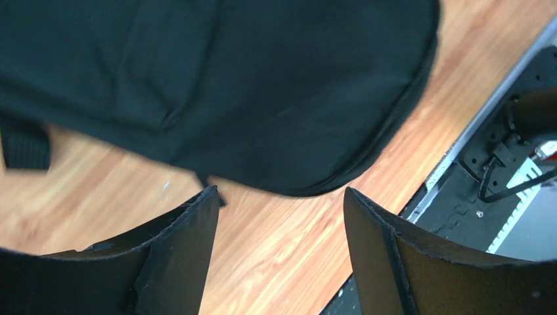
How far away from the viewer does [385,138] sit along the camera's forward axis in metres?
0.23

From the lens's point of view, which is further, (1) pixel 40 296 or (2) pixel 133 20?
(2) pixel 133 20

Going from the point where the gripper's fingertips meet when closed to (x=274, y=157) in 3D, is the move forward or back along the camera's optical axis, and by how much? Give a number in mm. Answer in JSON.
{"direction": "forward", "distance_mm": 83}

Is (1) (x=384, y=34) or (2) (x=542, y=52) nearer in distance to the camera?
(1) (x=384, y=34)

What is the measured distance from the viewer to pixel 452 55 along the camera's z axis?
0.34 meters

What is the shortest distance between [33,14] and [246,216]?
9.27 inches

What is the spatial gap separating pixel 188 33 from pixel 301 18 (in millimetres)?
95

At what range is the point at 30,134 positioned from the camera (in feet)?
0.71

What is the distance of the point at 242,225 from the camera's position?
0.29 meters

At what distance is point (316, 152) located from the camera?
232 mm

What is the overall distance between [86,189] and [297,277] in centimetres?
22.5

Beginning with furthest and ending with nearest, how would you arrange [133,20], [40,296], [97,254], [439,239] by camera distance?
1. [133,20]
2. [439,239]
3. [97,254]
4. [40,296]

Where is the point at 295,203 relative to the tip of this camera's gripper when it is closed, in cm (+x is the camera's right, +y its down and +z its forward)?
(1.4, 2.8, 15.2)

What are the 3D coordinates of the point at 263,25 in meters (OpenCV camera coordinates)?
(-0.017, -0.117, 0.244)

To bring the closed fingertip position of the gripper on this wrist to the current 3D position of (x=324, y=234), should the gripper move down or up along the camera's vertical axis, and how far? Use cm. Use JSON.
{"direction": "down", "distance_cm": 6.3}

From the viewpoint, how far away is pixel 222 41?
24.4cm

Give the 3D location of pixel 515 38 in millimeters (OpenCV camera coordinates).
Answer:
(295, -155, 356)

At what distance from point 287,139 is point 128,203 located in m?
0.17

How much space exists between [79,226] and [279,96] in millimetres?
220

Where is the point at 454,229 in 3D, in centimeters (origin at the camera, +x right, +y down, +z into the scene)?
(20.1, 8.2, 33.2)

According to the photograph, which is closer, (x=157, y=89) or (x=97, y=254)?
(x=97, y=254)

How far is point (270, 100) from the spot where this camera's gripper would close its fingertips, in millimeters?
108

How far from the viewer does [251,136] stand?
233 mm

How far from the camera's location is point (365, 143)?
0.24 m

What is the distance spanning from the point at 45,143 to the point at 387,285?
0.877ft

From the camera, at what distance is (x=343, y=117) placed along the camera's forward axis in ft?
0.75

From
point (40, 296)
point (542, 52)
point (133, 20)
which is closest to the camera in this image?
point (40, 296)
